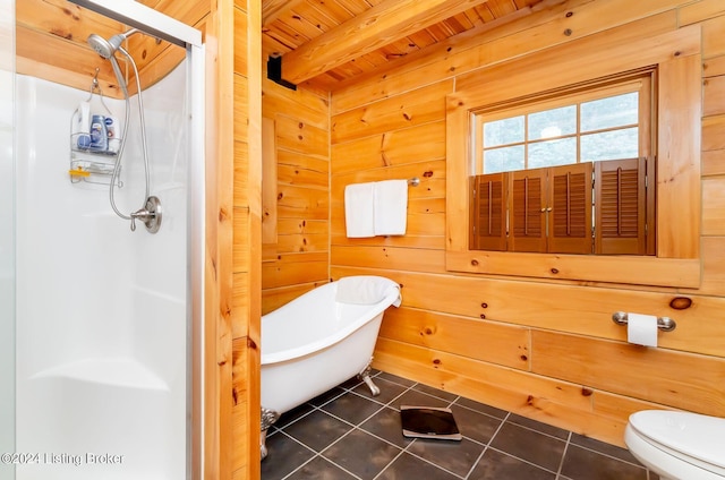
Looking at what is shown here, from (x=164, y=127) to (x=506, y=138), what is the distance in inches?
71.9

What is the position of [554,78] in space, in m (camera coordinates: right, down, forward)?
(1.04, -0.87, 1.69)

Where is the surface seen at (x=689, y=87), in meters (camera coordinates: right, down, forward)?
(1.43, -0.67, 1.37)

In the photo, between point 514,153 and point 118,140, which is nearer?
point 118,140

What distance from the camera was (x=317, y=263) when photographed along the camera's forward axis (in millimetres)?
2652

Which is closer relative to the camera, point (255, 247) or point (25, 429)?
point (255, 247)

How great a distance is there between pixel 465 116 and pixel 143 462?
7.76ft

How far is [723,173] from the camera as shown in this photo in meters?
1.33

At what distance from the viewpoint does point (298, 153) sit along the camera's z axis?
98.1 inches

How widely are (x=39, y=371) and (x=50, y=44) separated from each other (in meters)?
1.56

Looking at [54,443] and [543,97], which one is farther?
[543,97]

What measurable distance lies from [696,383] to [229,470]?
193 centimetres

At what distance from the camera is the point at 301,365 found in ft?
4.83

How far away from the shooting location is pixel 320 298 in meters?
2.30

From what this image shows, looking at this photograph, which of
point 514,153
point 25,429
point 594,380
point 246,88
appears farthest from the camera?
point 514,153

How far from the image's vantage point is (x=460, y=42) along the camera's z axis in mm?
2031

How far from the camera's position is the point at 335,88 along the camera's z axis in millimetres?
2691

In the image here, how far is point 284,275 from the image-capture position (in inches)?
94.9

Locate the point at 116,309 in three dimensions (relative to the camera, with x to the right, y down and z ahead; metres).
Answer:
(-1.26, 0.36, 1.60)

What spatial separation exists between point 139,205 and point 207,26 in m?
0.91

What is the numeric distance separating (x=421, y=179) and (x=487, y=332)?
110 centimetres

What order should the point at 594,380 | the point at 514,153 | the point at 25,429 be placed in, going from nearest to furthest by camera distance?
the point at 25,429 → the point at 594,380 → the point at 514,153

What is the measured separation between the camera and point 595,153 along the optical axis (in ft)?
5.38
